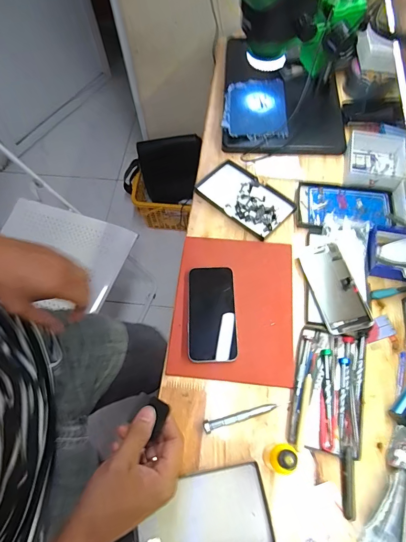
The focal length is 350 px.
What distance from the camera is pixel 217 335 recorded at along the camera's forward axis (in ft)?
1.820

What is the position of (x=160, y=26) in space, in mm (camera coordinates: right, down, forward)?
(-129, -738, 1049)

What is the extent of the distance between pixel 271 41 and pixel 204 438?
67.2 cm

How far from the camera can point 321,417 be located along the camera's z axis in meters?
0.498

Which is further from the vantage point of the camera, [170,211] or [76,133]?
[76,133]

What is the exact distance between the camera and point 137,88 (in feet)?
4.157

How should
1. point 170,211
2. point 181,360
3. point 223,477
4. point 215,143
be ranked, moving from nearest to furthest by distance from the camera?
point 223,477 → point 181,360 → point 215,143 → point 170,211

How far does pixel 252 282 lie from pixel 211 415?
223 millimetres

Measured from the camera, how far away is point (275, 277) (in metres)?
0.602

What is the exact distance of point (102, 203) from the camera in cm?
164.3

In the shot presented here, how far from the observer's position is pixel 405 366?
1.759 feet

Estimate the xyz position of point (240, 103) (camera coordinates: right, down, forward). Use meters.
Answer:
(0.081, -0.366, 0.760)

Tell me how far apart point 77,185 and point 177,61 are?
827 mm

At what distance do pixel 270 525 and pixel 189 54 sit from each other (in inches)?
47.21

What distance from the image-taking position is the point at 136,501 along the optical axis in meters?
0.312

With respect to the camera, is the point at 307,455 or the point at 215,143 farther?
the point at 215,143

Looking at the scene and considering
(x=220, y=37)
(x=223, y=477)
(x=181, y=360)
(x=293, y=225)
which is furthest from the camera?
(x=220, y=37)

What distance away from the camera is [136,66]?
116.6cm

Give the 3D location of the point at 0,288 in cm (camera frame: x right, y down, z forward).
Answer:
(-21.4, 1.9, 36.7)

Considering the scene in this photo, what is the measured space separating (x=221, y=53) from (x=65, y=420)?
2.951 feet

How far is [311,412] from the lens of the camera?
0.502 meters

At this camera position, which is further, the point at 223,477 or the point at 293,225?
the point at 293,225

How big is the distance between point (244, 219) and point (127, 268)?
867mm
